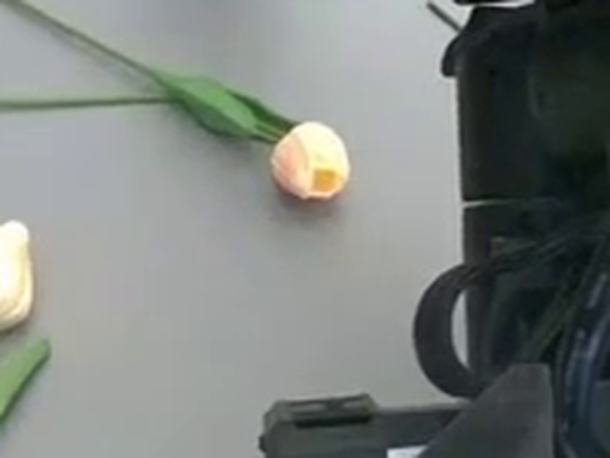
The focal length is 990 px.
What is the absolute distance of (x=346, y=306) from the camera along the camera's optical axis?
1.431 feet

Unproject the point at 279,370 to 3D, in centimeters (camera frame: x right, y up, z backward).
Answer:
(-0.8, -5.7, -40.8)

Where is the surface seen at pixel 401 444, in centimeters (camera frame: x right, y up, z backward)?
(2.9, -6.4, -29.3)

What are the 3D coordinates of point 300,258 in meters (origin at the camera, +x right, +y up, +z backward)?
(0.000, -0.013, -0.461)

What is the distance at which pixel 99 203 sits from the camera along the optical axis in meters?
0.492

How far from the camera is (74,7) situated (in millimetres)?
636

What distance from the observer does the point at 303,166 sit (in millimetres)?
479

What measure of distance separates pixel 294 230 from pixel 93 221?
0.090m

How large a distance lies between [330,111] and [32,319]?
202mm

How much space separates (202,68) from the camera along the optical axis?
0.586m

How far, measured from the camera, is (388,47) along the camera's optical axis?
2.012ft

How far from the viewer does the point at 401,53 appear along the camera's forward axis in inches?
24.02

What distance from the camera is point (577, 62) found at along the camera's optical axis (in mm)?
227

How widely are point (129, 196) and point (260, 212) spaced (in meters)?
0.061

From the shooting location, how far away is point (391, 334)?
1.388 ft
